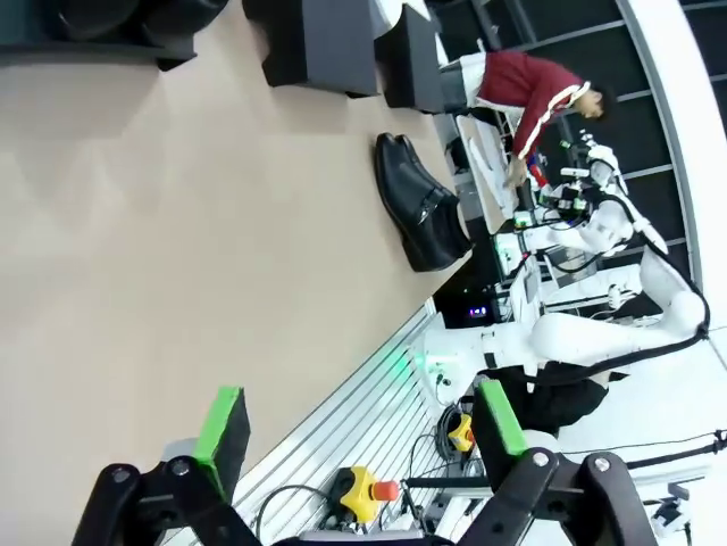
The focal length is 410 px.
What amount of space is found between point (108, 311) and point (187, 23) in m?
0.231

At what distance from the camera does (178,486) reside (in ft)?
0.291

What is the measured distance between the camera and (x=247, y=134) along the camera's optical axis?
0.458 meters

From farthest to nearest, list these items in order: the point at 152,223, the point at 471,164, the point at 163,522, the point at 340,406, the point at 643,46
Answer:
the point at 643,46
the point at 471,164
the point at 340,406
the point at 152,223
the point at 163,522

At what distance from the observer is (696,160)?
313.3cm

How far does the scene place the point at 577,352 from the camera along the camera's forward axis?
822 millimetres

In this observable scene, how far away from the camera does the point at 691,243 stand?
341.4 cm

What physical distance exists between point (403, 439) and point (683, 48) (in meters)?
4.710

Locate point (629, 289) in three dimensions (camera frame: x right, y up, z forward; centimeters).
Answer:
(187.6, -7.2, 247.6)

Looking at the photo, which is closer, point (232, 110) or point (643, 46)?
point (232, 110)

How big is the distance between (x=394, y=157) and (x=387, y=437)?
578 mm

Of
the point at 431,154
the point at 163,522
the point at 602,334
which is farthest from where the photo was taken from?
the point at 431,154

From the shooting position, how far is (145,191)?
0.330m

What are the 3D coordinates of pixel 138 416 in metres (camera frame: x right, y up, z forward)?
(-0.180, -0.110, 0.284)

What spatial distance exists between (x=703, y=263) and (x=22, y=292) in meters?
4.923

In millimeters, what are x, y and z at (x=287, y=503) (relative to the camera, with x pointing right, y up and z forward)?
(-117, -349, 572)

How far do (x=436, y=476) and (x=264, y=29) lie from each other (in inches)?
42.23

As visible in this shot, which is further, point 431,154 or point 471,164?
point 471,164

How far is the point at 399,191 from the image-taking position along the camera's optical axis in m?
0.717

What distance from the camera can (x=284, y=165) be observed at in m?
0.508

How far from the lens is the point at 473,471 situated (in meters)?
1.075

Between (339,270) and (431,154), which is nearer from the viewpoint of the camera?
(339,270)

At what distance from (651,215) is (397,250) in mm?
4290
